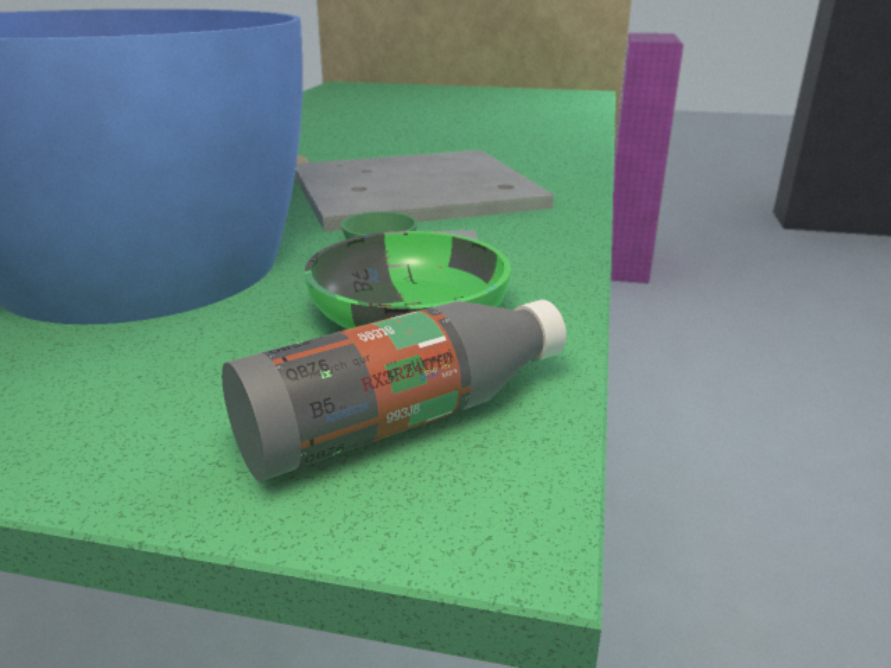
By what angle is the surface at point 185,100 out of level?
roughly 85°
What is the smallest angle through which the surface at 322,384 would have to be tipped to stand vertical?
roughly 45°
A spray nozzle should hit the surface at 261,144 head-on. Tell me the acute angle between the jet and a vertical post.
roughly 81°
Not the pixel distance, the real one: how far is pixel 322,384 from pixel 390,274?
roughly 8 inches
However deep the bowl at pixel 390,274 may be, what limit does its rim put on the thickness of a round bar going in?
roughly 5 inches
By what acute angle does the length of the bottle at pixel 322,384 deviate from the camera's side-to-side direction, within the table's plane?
roughly 33°
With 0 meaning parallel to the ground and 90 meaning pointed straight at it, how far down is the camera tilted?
roughly 27°
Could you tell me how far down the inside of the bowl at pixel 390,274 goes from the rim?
roughly 1 inch
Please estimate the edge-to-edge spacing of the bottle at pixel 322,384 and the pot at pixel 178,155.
roughly 5 inches
